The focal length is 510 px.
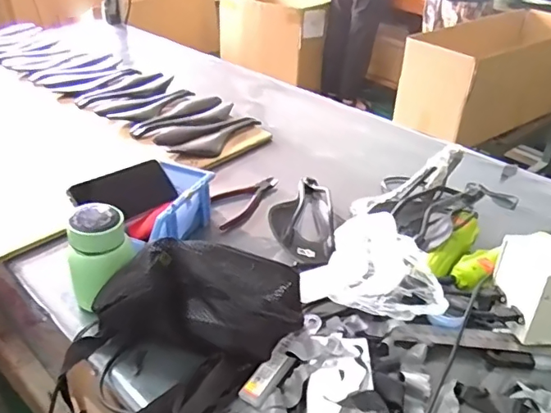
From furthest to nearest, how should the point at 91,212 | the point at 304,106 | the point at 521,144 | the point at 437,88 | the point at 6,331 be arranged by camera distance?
the point at 521,144, the point at 437,88, the point at 6,331, the point at 304,106, the point at 91,212

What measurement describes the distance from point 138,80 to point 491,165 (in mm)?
861

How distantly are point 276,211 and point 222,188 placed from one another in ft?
0.489

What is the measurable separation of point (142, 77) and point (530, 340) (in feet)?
3.641

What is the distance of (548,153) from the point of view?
2556 mm

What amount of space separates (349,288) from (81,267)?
31.6cm

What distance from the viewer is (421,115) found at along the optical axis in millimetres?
2179

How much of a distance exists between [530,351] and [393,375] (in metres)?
0.170

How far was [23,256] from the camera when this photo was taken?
0.711 m

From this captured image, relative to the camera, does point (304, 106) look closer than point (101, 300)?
No

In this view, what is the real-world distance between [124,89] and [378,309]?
3.113 feet

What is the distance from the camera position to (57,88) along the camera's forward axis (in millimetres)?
1303

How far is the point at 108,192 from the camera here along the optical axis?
762 millimetres

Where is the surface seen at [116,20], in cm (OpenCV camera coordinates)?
(-60.8, -70.9, 199.0)

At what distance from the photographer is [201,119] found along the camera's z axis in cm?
111.6

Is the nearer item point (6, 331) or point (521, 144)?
point (6, 331)

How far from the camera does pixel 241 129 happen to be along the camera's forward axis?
3.531ft

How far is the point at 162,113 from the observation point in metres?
1.136

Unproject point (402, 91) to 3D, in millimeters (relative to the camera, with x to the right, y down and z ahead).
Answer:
(542, -492, 2252)

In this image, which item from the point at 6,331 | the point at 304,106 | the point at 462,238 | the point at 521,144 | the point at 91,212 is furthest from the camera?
the point at 521,144

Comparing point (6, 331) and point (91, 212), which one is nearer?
point (91, 212)

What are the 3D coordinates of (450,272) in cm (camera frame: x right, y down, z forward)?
(22.7, 8.7, 67.0)

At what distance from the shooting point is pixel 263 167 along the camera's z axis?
95.5 cm
